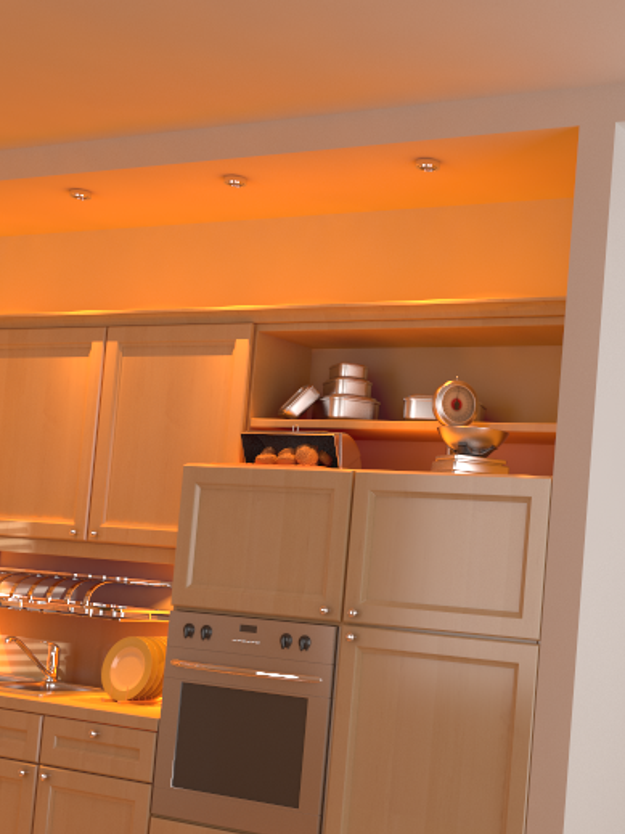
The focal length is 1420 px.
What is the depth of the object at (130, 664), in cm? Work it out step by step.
Endpoints: (129, 636), (129, 700)
True size ≈ 20.0 cm
Size in pixels = 700 - 636 = 64 px
Distance from the camera = focal length × true size / size in pixels = 1420 × 20.0 / 64 = 443.8 cm
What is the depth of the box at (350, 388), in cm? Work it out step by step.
Endpoints: (323, 385), (371, 388)
True size ≈ 15.1 cm
Size in pixels = √((371 - 323)² + (388 - 385)²) = 48 px
Distance from the camera = focal length × true size / size in pixels = 1420 × 15.1 / 48 = 446.7 cm
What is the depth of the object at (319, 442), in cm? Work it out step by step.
Endpoints: (242, 445), (359, 451)
True size ≈ 34.8 cm
Size in pixels = √((359 - 242)² + (451 - 445)²) = 117 px
Distance from the camera = focal length × true size / size in pixels = 1420 × 34.8 / 117 = 422.4 cm
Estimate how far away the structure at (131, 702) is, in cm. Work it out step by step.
Endpoints: (108, 702), (161, 700)
True size ≈ 16.9 cm
Size in pixels = √((161 - 108)² + (702 - 700)²) = 53 px
Distance from the camera = focal length × true size / size in pixels = 1420 × 16.9 / 53 = 452.8 cm
